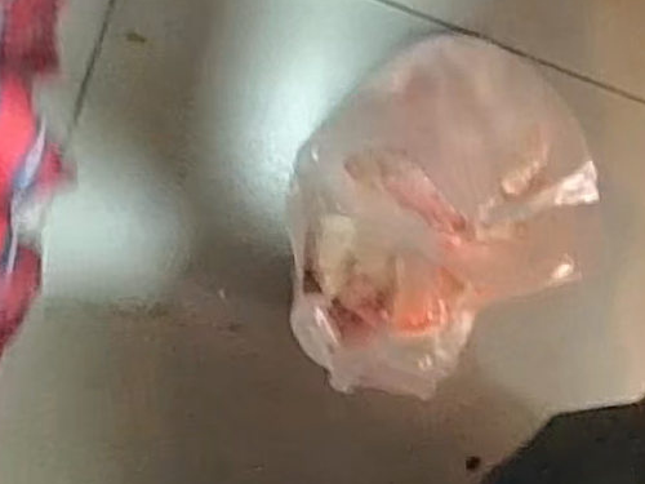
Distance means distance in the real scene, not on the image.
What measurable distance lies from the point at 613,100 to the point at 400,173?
0.179 metres

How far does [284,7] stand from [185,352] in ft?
0.814

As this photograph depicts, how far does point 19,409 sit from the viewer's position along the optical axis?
0.604 meters

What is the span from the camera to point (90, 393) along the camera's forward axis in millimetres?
611

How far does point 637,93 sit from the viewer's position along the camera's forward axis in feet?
1.851

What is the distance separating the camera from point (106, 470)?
2.043 feet

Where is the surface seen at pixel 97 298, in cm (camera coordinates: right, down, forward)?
(-14.9, 3.8, 59.6)

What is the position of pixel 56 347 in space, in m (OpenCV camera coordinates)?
(-0.176, 0.071, 0.600)

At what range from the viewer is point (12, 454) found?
24.01 inches

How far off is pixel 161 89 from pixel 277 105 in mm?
76

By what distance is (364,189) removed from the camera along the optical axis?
1.581 feet

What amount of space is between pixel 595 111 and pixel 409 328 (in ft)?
0.675

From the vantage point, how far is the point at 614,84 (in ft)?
1.849

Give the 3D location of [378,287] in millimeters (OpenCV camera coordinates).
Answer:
(36, 28, 520)

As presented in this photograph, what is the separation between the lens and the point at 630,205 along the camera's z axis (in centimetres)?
58.3

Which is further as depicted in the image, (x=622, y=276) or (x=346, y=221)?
(x=622, y=276)

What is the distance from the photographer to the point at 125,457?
0.623 metres

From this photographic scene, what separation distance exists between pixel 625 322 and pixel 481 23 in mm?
240

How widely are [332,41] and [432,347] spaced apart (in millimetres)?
220

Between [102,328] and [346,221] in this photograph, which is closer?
[346,221]
